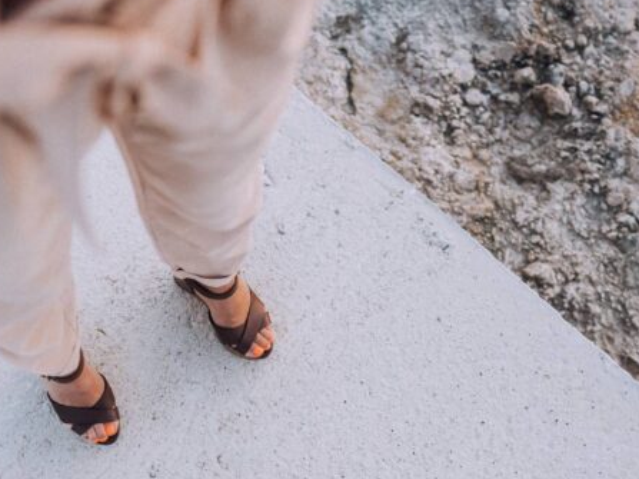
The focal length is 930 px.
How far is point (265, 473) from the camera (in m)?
1.315
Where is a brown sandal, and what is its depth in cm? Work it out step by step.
Position in the image: (232, 333)
Edges: (173, 278), (269, 352)
Size in pixels = √((269 − 173)² + (352 − 278)²) = 121 px
Real size ≈ 17.2 cm
Distance from the camera = focal length × real size / size in pixels = 930 × 17.2 / 121 = 132.2 cm
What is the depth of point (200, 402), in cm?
134.9
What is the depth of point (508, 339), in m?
1.362
